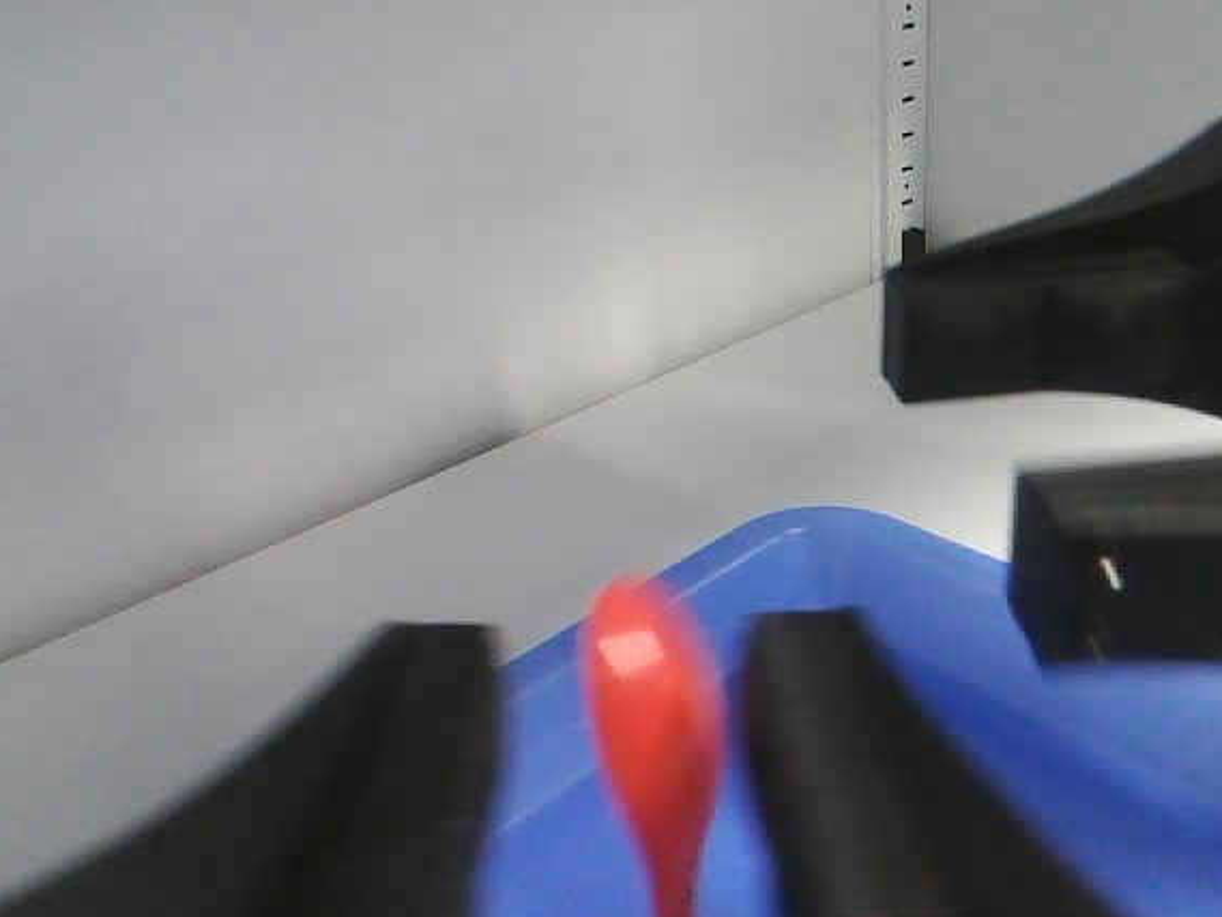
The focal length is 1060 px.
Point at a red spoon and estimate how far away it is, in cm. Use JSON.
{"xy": [649, 662], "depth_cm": 10.9}
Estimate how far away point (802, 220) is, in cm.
59.5
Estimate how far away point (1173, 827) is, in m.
0.262
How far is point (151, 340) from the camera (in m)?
0.398
